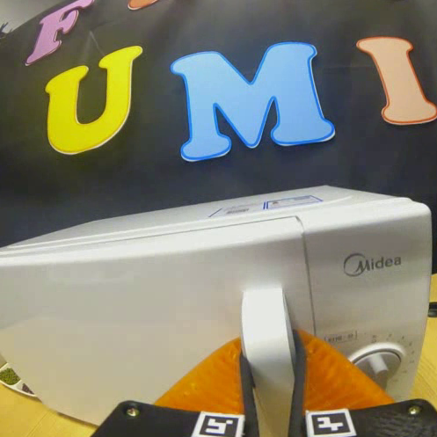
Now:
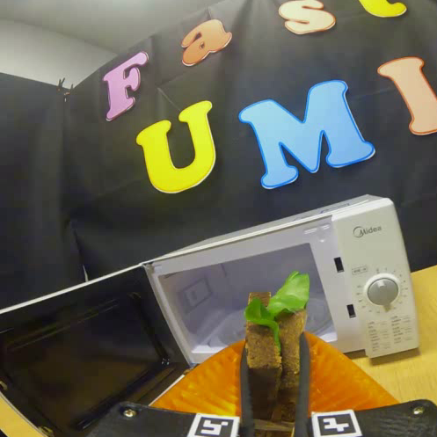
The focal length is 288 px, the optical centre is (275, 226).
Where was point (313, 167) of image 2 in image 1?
[252, 141]
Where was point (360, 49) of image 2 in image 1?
[342, 19]
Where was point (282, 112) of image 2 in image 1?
[227, 69]
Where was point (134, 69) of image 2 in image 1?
[74, 11]
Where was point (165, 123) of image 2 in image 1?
[82, 69]
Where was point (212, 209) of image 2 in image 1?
[113, 179]
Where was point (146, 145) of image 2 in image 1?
[54, 93]
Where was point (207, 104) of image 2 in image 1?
[137, 49]
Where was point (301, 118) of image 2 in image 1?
[249, 78]
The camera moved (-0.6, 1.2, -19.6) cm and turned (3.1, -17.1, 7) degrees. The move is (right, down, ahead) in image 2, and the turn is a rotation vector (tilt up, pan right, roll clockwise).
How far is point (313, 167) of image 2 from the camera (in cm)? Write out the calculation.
Match in image 1: (252, 141)
Lens distortion: too large to triangulate
Depth ≈ 76.6 cm
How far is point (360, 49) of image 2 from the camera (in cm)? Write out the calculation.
Match in image 1: (342, 19)
Lens distortion: too large to triangulate
Depth ≈ 70.1 cm
